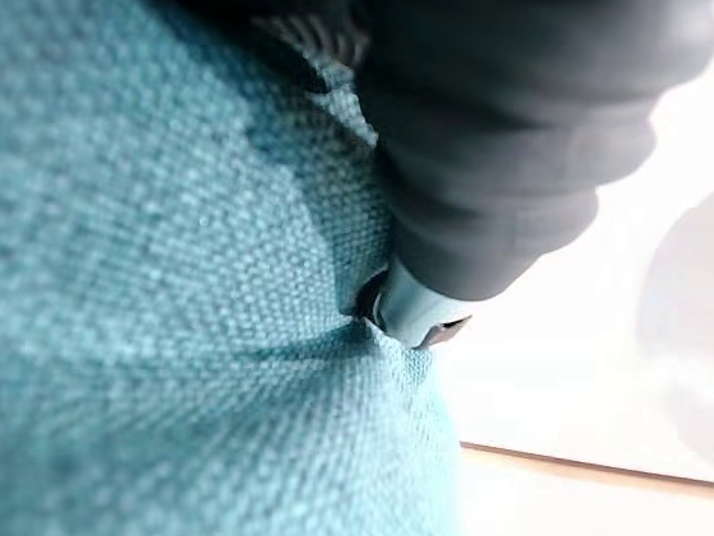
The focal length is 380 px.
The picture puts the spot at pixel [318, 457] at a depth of 6.0 cm.
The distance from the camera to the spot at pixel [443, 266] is 7.1 cm.
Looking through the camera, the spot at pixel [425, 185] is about 6.0 cm away.
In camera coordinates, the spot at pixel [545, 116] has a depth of 6.4 cm.
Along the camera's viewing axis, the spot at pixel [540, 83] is 4.5 cm out.
